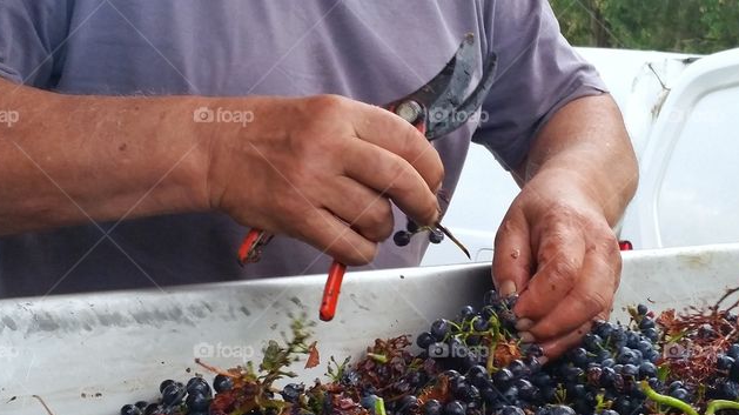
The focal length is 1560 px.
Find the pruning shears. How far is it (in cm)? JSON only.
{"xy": [431, 122], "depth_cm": 99.7}
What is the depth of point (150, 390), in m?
0.957
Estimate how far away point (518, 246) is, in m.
1.055
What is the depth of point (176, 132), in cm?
95.4
